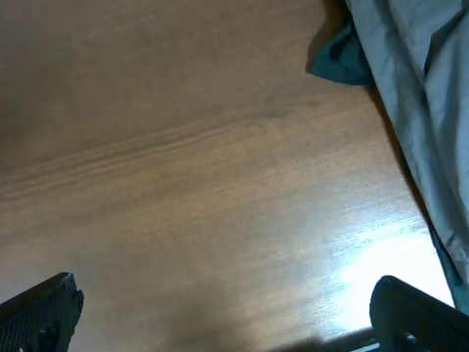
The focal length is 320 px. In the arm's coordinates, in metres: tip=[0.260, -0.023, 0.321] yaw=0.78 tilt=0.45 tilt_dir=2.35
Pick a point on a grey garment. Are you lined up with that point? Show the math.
Grey garment: at (452, 49)
Spot straight below the gripper: (226, 206)
Offset right in the image ≈ 0.249 m
Offset up in the image ≈ 0.182 m
Image right, in the arm's axes = (cos(yaw), sin(yaw)) = (cos(0.78), sin(0.78)) = (0.711, 0.703)
Image up, in the arm's axes = (-sin(yaw), cos(yaw)) = (-0.703, 0.711)
Move = offset right * image right + offset up * image up = 0.249 * (0.711, 0.703) + 0.182 * (-0.703, 0.711) = (0.049, 0.304) m
Target = tip + move = (0.260, -0.023) + (0.049, 0.304) = (0.309, 0.281) m
Distance to move = sqrt(0.049^2 + 0.304^2) = 0.308 m
Lined up (within 0.02 m)? 0.308 >= 0.02, so no
